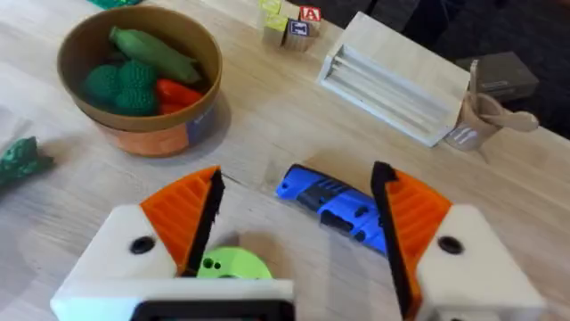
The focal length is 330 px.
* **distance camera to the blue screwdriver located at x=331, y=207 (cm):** 34
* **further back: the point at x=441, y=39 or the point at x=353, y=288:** point at x=441, y=39
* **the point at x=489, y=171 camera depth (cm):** 45
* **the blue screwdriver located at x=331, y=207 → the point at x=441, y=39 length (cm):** 201
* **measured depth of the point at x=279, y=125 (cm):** 42
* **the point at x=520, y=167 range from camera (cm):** 47
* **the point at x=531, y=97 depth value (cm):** 190
